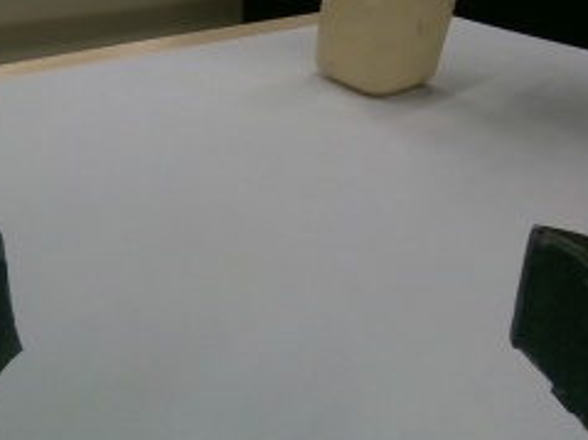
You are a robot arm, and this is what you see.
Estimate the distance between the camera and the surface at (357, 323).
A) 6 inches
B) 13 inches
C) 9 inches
C
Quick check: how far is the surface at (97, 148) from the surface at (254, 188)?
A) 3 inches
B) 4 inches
B
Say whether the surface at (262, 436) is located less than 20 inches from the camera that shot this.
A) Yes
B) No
A
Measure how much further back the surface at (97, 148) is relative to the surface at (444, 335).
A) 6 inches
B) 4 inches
B
